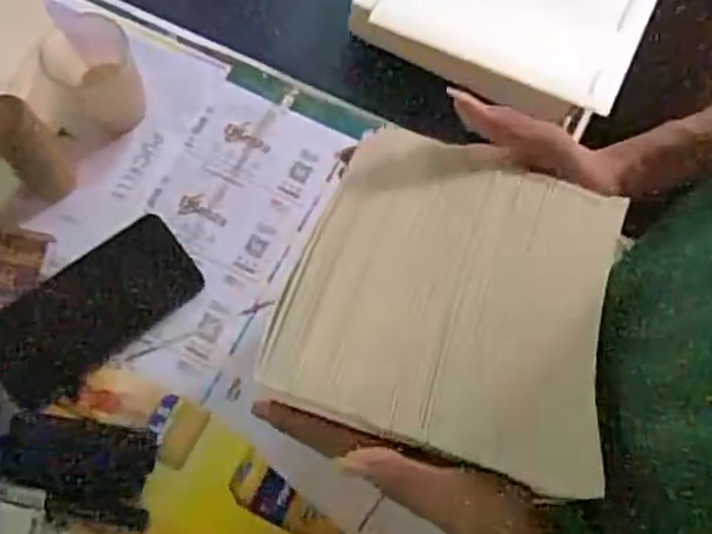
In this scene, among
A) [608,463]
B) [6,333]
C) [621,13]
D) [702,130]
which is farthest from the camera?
[621,13]

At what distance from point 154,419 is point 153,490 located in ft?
0.18

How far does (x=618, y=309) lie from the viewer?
451mm

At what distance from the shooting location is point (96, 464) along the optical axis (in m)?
0.63

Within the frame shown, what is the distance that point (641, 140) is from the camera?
1.562 feet

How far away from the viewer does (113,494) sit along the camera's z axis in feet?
2.04

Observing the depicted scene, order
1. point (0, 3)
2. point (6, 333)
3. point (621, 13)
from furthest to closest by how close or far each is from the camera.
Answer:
point (621, 13)
point (6, 333)
point (0, 3)

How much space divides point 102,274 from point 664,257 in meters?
0.44

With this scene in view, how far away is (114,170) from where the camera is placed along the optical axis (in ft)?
2.31

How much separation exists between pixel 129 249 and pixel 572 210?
387mm

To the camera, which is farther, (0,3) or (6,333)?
(6,333)

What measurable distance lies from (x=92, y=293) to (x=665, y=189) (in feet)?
1.47

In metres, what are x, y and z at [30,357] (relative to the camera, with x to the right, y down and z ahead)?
(-0.261, 0.073, 0.649)

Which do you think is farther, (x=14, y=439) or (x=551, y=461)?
(x=14, y=439)

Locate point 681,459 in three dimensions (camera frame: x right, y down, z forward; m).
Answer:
(0.165, 0.098, 0.409)

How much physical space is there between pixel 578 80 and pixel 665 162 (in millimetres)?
245

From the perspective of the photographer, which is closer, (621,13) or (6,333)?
(6,333)

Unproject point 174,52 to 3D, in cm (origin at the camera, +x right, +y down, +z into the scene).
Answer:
(-16.3, -19.3, 72.8)

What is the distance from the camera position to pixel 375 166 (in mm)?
451

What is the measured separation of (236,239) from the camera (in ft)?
2.25

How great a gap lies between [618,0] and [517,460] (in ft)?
1.58

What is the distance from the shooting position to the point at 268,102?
2.371 feet

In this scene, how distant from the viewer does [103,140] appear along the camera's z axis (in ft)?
2.31
